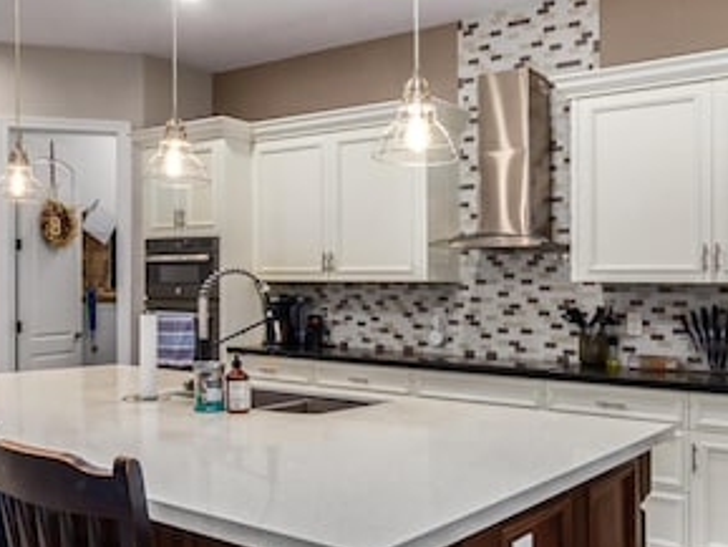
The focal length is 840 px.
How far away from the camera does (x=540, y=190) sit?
4.40 meters

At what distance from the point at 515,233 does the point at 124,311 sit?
110 inches

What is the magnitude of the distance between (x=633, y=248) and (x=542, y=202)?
619mm

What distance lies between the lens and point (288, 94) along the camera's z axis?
18.9 ft

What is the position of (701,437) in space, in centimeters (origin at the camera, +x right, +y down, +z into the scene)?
(143, 70, 355)

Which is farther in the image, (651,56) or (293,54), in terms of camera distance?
(293,54)

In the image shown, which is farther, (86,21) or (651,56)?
(86,21)

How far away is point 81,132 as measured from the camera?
5611 mm

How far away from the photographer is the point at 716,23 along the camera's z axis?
13.3 feet

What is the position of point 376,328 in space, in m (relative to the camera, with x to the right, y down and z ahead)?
(0.08, 0.35, 5.29)

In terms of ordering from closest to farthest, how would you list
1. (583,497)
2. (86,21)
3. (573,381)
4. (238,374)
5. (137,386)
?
1. (583,497)
2. (238,374)
3. (137,386)
4. (573,381)
5. (86,21)

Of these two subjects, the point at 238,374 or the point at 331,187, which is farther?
the point at 331,187

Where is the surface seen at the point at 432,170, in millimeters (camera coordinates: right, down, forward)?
(381, -575, 4725)

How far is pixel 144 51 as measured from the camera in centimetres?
568

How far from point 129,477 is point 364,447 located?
832mm

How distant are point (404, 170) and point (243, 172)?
1231mm

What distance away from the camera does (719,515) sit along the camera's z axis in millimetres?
3522

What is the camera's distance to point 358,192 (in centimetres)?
496

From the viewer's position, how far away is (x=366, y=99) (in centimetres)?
536

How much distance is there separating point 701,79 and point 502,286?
1.54m

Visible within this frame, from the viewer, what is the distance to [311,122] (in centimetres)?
517

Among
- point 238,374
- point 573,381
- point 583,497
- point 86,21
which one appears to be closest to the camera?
point 583,497

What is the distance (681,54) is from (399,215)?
1678mm
